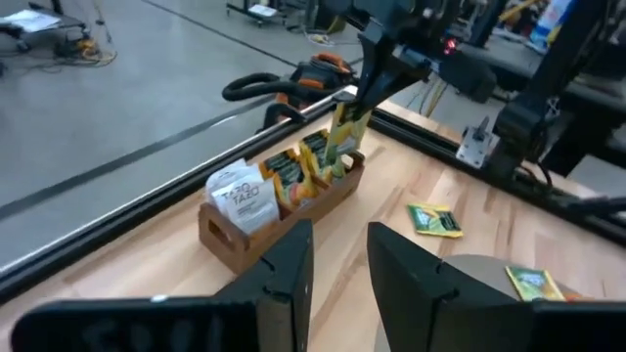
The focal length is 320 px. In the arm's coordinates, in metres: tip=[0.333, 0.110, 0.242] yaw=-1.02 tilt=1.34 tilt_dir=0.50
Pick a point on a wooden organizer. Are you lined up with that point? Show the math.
Wooden organizer: pixel (236, 247)
Spot straight below the gripper: below the picture
Error right in the picture ≈ -0.055 m
Error up in the picture ≈ 0.159 m
Picture right, in the arm's axes = (cos(yaw), sin(yaw)) = (cos(-1.02), sin(-1.02)) = (0.523, -0.852)
Picture up, in the arm's axes = (-sin(yaw), cos(yaw)) = (0.852, 0.523)
Move = error right × picture right + error up × picture up = -0.055 × (0.523, -0.852) + 0.159 × (0.852, 0.523) = (0.107, 0.130) m
New position = tip + move = (0.333, 0.110) + (0.107, 0.130) = (0.440, 0.240) m
Length of the move = √(0.107² + 0.130²) = 0.168 m
Lined up (within 0.02 m)? 0.168 ≥ 0.02, so no
